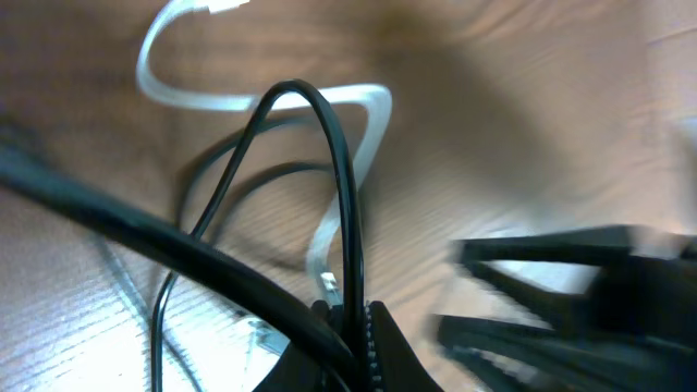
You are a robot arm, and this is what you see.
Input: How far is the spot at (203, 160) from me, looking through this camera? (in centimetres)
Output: 18.3cm
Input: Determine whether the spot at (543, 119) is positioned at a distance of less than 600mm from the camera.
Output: yes
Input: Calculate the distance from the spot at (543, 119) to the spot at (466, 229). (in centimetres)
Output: 17.8cm
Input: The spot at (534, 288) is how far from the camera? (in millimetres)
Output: 182mm
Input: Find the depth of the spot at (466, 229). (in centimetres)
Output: 30.6cm
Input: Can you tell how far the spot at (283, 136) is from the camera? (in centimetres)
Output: 20.9cm
